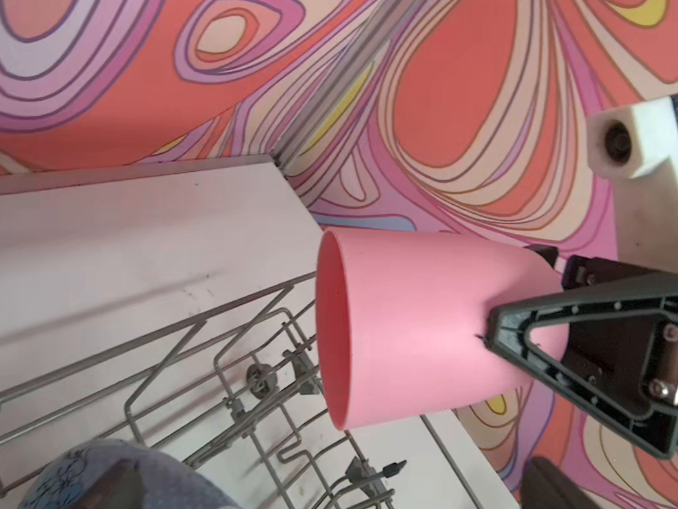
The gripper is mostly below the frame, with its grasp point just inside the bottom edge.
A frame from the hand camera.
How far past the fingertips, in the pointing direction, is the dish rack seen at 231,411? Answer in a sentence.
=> Depth-wise, along the approach, the dish rack seen at 231,411 lies in front of the fingers by 24.9 cm.
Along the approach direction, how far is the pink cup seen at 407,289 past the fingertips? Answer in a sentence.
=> Looking down the gripper's axis, the fingertips are behind the pink cup by 8.0 cm.
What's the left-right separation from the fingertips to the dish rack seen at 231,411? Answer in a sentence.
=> To line the gripper up with the dish rack seen at 231,411, it needs to move 9.5 cm to the left.
